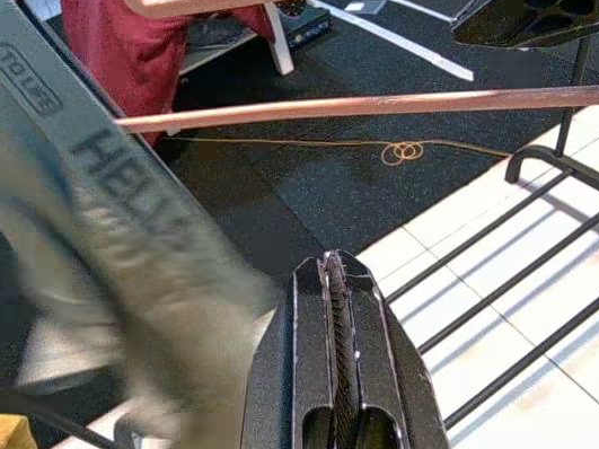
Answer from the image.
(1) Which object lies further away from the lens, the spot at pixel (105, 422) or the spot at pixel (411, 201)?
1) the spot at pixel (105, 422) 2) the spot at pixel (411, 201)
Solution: 2
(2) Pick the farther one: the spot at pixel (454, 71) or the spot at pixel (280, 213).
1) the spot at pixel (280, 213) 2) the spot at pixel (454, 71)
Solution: 2
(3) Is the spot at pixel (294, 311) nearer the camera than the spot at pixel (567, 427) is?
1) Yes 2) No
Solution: 1
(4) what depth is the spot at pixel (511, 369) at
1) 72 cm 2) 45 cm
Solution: 1
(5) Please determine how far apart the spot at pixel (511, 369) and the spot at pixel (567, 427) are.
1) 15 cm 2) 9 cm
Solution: 1
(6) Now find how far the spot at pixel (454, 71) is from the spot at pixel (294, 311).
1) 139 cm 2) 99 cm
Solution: 1
